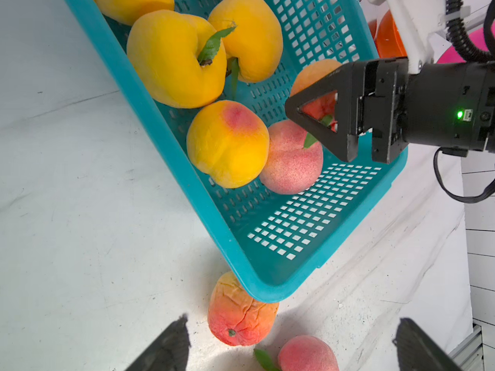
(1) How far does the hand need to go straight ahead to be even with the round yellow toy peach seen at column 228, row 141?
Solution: 15 cm
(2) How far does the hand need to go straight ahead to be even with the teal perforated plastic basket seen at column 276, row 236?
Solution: 15 cm
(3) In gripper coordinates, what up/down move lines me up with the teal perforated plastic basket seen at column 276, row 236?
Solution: 7 cm down
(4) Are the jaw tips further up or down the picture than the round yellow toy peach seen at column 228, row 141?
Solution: Down
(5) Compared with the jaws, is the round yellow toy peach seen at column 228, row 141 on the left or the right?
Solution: Left
